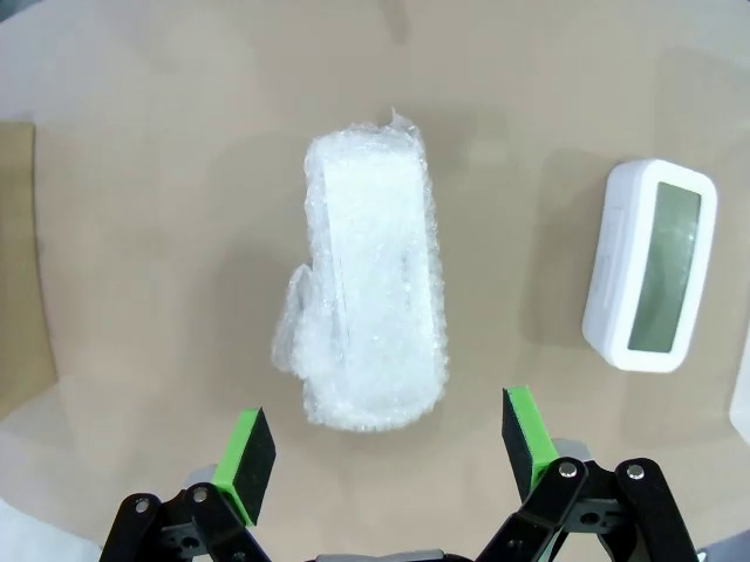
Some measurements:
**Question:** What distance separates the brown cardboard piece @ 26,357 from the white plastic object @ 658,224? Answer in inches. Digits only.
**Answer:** 19.4

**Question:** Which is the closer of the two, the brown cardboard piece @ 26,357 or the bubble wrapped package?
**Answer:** bubble wrapped package

